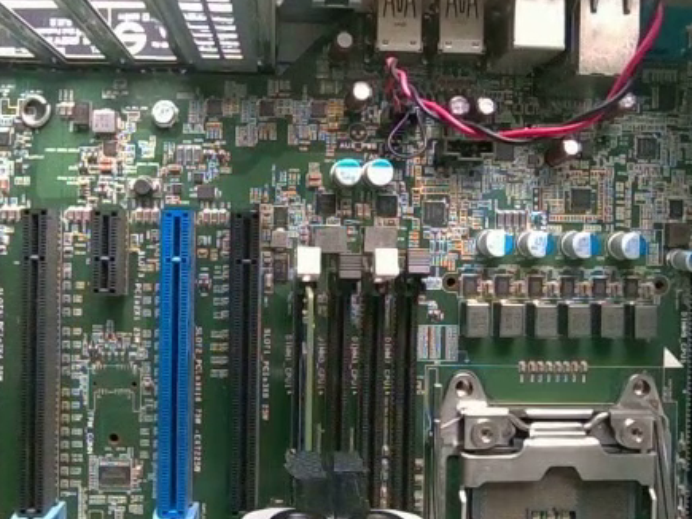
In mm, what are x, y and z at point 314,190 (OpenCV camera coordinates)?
(-10, -21, 194)

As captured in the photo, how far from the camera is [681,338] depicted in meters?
0.208

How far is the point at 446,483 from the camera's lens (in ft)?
0.653

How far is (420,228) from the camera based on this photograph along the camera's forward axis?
198mm

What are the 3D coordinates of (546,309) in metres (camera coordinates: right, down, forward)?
(0.061, 0.015, 0.197)

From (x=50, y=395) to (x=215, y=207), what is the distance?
0.075 meters

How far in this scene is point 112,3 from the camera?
0.463 feet

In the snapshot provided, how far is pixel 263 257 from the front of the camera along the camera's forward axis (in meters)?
0.192

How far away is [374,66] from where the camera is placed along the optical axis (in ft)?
0.634

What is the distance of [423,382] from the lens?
0.653ft

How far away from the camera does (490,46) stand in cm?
18.7

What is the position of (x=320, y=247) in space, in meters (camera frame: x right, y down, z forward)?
(-0.008, -0.004, 0.190)

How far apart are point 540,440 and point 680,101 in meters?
0.116

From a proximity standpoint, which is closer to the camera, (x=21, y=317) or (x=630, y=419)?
(x=21, y=317)

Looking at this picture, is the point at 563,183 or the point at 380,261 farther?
the point at 563,183

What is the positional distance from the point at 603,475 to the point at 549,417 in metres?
0.023

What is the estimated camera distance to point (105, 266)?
0.594 ft

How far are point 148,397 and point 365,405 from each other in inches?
2.62

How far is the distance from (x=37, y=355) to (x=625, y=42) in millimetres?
188

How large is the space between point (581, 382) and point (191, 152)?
0.465 feet
